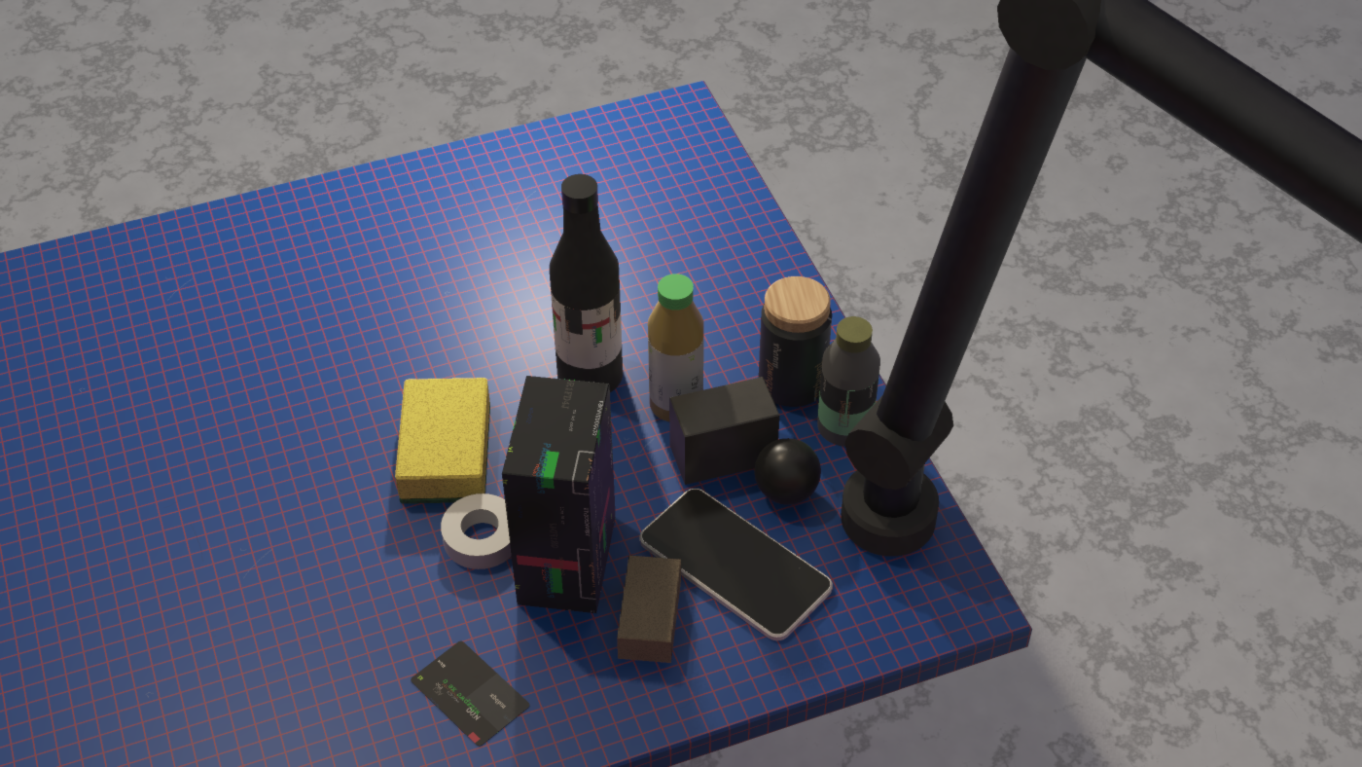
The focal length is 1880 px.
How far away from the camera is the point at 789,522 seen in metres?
1.601

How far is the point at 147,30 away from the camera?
10.830ft

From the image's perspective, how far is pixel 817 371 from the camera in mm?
1653

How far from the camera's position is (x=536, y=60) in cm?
324.4

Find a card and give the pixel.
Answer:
(470, 693)

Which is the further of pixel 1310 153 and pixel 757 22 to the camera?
pixel 757 22

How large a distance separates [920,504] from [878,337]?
1.259 metres

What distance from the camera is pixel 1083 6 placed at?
1.097 metres

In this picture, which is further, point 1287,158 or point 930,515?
point 930,515

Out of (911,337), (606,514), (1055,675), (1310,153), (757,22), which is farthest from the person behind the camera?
(757,22)

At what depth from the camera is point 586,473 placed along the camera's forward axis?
1414mm

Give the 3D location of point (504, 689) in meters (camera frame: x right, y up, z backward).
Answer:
(-0.140, -0.243, -1.490)

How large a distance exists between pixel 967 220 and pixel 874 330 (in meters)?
1.548

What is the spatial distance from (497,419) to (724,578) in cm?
26.9

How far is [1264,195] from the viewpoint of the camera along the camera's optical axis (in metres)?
3.016

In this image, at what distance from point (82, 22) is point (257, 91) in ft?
1.270

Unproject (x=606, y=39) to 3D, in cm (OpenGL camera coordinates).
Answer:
(-13.0, 60.1, -328.2)

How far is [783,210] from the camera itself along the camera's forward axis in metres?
2.994
